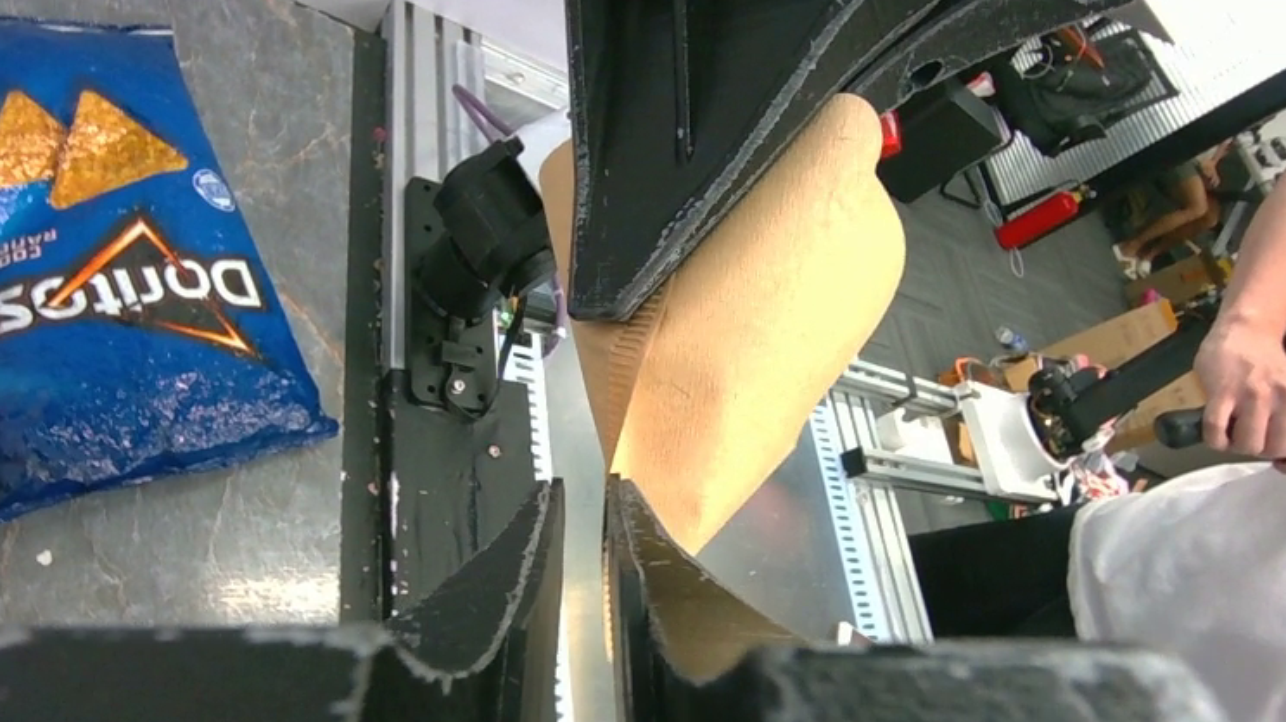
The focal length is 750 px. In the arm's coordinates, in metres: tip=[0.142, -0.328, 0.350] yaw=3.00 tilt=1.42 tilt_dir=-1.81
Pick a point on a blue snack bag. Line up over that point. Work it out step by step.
Blue snack bag: pixel (104, 316)
Spot straight below the gripper: (247, 694)
Offset right in the picture ≈ -0.118 m
Offset up in the picture ≈ 0.174 m
Picture right, in the arm's axes = (cos(yaw), sin(yaw)) = (cos(3.00), sin(3.00)) = (-0.990, 0.141)
Picture up, in the arm's axes = (-sin(yaw), cos(yaw)) = (-0.141, -0.990)
Move = offset right × picture right + offset up × picture up = -0.118 × (-0.990, 0.141) + 0.174 × (-0.141, -0.990) = (0.092, -0.189) m
Goal = tip + move = (0.142, -0.328) + (0.092, -0.189) = (0.234, -0.517) m
Distance to move = √(0.092² + (-0.189)²) = 0.210 m
Lined up before moving (within 0.02 m)? 0.210 ≥ 0.02, so no
